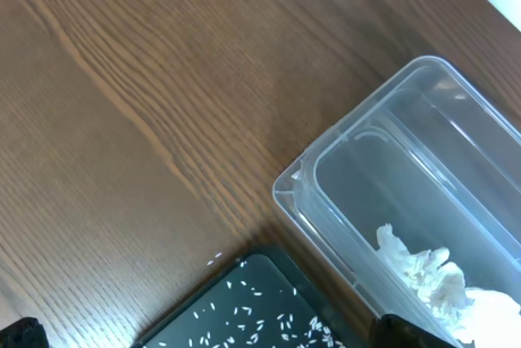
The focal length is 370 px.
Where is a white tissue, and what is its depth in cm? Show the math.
Location: (479, 316)
Opposite edges: (453, 335), (491, 290)
Apparent span = √((491 - 453)² + (335 - 290)²) = 59 px
True span ≈ 5.0 cm
Depth = focal length · true span / apparent span = 370 · 5.0 / 59 = 31.4 cm
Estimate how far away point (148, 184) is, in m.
0.357
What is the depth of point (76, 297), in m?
0.344
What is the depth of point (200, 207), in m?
0.353
